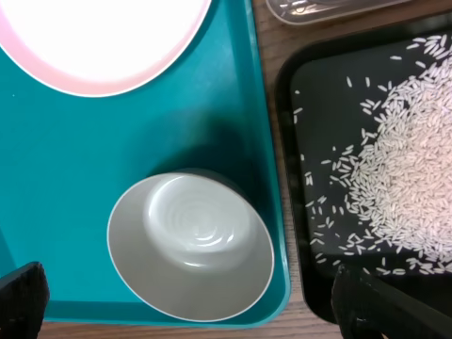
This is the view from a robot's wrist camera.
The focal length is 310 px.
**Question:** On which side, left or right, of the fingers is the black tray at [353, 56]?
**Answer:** Confirmed: right.

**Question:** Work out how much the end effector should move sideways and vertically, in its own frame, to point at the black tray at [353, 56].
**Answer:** The gripper should go 10.3 centimetres right and 5.6 centimetres up.

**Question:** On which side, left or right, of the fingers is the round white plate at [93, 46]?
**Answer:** Confirmed: left.

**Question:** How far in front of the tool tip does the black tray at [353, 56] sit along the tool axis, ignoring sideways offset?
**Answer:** 13.1 centimetres more.

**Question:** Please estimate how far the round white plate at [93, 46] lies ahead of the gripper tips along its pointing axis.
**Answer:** 17.2 centimetres from the fingertips.

